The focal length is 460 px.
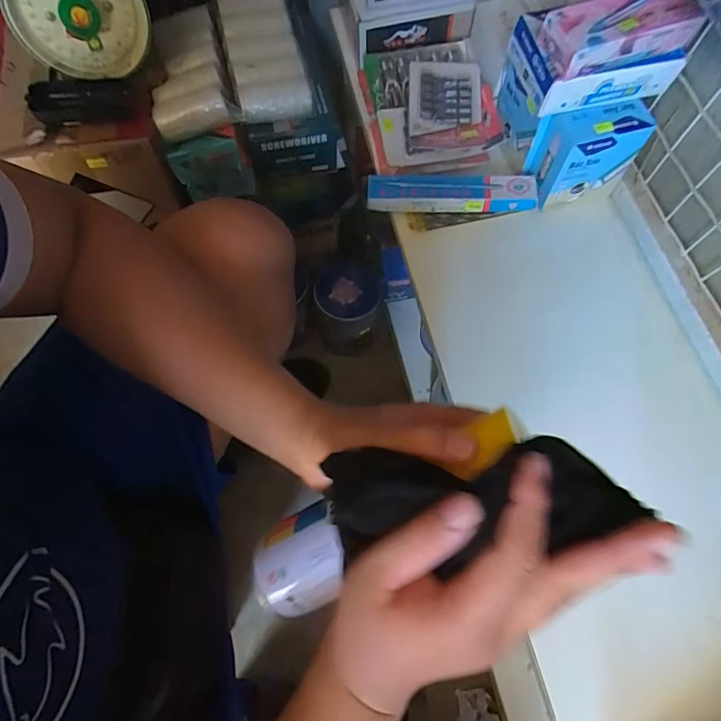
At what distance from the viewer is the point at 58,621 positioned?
0.899 ft

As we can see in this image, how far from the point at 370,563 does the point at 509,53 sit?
58.4 centimetres

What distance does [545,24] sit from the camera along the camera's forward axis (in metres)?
0.458

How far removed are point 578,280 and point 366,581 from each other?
462 millimetres

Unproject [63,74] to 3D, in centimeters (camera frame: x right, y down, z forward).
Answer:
(-35.9, -34.5, 55.1)

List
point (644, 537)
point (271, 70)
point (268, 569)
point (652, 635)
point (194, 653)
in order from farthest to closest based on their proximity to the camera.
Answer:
point (271, 70) → point (652, 635) → point (194, 653) → point (268, 569) → point (644, 537)

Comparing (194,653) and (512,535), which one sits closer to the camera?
(512,535)

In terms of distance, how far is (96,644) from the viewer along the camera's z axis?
351 mm

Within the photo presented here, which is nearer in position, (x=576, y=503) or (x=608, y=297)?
(x=576, y=503)

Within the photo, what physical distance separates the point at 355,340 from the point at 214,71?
0.468 m

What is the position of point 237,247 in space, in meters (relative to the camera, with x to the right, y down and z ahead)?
(-0.108, -0.100, 0.403)

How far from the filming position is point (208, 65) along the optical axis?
60.3 cm

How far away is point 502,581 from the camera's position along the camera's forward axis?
204 millimetres

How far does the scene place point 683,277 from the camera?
516mm

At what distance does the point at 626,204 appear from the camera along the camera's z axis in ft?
1.912

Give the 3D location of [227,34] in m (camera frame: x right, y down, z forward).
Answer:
(-0.192, -0.471, 0.659)

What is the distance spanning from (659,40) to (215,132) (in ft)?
1.653

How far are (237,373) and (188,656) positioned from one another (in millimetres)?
240

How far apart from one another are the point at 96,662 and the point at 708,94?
0.774 meters

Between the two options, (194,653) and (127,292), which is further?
(194,653)

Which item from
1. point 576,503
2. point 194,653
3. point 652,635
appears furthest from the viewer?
point 652,635

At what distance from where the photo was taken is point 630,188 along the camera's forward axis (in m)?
0.579

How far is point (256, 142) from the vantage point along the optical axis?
2.013 feet
